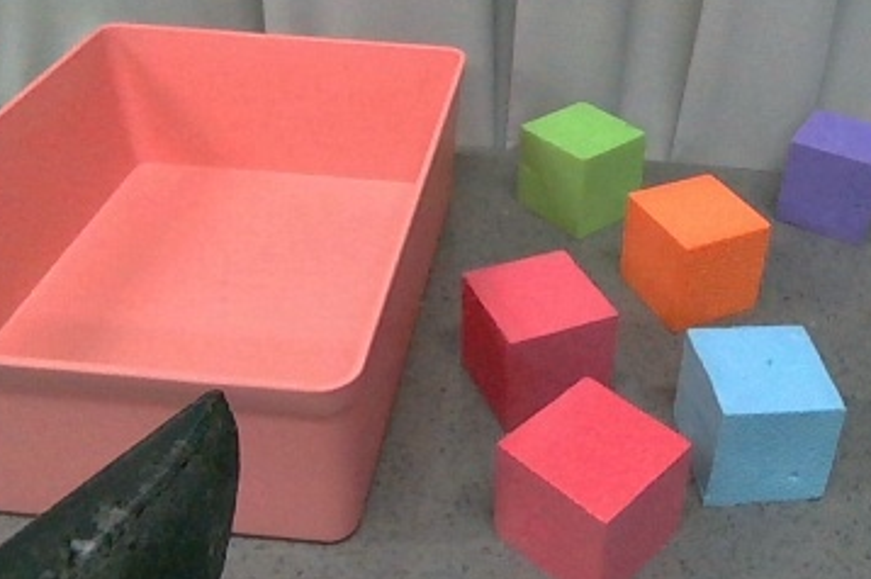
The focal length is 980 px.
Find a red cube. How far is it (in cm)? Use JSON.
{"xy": [592, 470], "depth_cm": 39.5}
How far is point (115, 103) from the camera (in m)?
0.656
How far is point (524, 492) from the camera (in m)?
0.405
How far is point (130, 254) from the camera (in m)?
0.601
